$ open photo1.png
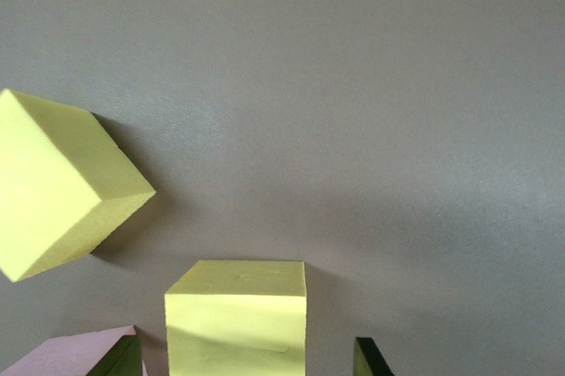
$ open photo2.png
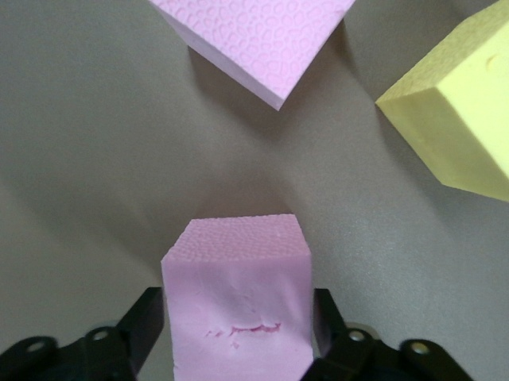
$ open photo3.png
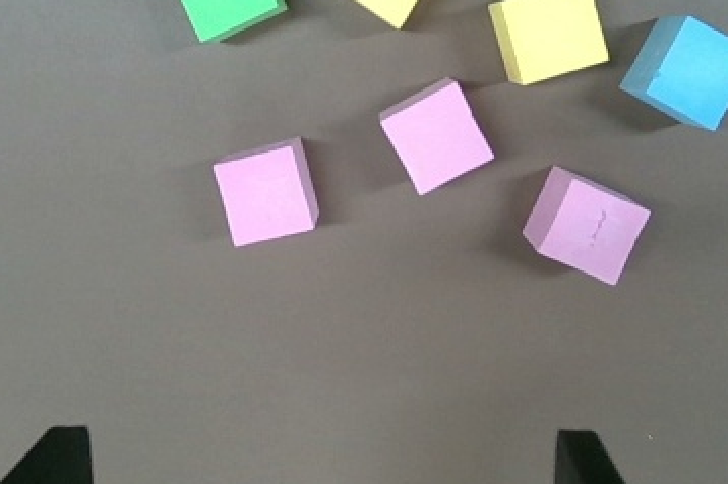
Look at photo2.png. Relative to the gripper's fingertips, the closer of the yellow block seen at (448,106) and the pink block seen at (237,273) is the pink block.
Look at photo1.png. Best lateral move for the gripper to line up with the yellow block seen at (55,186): left.
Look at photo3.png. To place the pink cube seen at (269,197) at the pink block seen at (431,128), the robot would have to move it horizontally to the right in the image.
